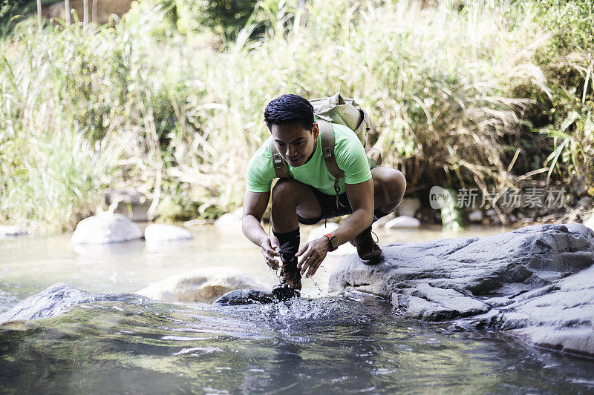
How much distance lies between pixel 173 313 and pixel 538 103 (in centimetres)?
612

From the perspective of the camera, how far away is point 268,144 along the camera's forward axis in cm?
274

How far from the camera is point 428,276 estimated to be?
2955 millimetres

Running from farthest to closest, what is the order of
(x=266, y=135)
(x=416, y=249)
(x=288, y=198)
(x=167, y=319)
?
(x=266, y=135), (x=416, y=249), (x=288, y=198), (x=167, y=319)

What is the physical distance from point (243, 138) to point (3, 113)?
3.32m

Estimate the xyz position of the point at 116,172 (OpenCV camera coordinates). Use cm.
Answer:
(-272, -38, 788)

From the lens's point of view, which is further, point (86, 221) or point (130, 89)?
point (130, 89)

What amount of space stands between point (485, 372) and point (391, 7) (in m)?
6.42

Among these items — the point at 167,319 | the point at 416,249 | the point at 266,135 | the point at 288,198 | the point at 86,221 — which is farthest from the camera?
the point at 266,135

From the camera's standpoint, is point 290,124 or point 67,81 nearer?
point 290,124

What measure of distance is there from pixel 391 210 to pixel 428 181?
455 cm

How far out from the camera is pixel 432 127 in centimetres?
659

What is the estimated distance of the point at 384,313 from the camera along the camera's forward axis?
266 cm

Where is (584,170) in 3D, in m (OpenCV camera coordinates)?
(3.60, -0.33, 6.55)

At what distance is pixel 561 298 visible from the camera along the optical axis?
2250mm

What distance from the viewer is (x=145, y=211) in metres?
7.89

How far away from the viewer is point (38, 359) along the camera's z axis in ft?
5.75

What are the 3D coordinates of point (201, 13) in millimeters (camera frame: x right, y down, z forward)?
(-2968, -5728, 16281)

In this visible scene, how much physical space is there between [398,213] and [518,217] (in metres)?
1.60

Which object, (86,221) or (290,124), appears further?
(86,221)

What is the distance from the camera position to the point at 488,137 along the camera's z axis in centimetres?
696

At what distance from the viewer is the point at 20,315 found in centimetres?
270

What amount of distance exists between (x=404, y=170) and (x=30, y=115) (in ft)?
17.2
